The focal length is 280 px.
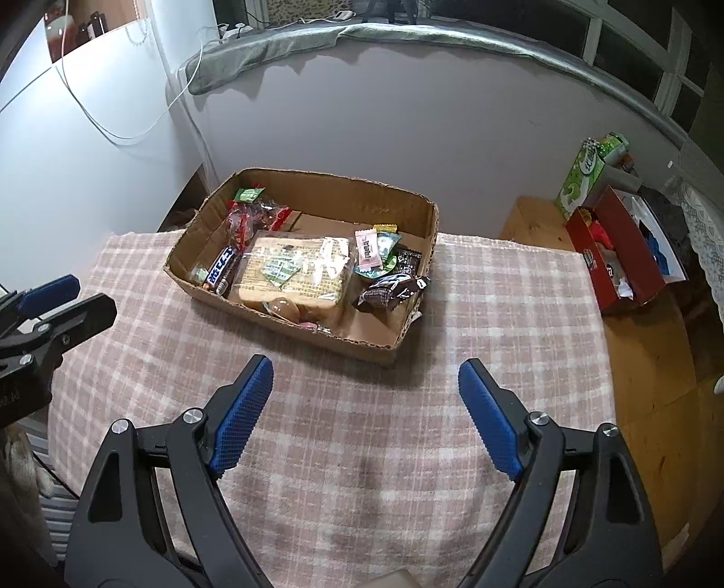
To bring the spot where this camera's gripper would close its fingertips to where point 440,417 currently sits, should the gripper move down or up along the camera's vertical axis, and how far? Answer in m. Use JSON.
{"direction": "down", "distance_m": 0.080}

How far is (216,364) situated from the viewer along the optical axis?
0.251m

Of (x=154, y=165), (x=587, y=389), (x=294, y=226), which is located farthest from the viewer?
(x=154, y=165)

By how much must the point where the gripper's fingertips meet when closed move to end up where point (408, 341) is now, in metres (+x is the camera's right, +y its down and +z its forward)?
(0.043, 0.017, 0.131)

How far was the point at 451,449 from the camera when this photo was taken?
0.666 feet

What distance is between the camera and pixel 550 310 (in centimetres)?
26.5

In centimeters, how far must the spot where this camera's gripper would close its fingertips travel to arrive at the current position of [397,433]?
12.8

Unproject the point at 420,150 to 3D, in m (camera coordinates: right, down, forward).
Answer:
(0.149, -0.351, 0.654)

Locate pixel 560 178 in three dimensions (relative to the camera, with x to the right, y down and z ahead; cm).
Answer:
(59.3, -32.4, 63.8)

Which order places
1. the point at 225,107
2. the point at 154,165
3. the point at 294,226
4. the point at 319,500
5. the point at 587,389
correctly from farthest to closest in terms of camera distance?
the point at 225,107 > the point at 154,165 > the point at 294,226 > the point at 587,389 > the point at 319,500

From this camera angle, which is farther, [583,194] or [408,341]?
[583,194]

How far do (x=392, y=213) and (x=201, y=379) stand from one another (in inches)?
10.84

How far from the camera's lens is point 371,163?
27.74 inches

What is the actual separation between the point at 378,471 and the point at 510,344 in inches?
6.89

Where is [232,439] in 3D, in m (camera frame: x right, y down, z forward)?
(-0.041, 0.048, 0.071)

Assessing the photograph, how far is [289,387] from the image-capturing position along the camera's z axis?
0.787ft

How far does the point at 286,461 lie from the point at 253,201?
282mm

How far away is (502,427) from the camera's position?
0.071 meters

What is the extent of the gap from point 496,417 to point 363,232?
9.20 inches

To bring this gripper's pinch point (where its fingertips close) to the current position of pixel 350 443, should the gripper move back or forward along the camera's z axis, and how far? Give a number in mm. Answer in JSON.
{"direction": "forward", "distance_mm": 83}

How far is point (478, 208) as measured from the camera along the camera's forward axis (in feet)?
2.618

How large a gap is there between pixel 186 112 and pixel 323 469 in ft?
2.774

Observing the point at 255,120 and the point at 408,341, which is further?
the point at 255,120

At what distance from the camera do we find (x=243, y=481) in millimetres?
189

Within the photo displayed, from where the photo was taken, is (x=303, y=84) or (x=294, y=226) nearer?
(x=294, y=226)

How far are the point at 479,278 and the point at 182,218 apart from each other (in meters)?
0.855

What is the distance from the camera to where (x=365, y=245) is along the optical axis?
0.906ft
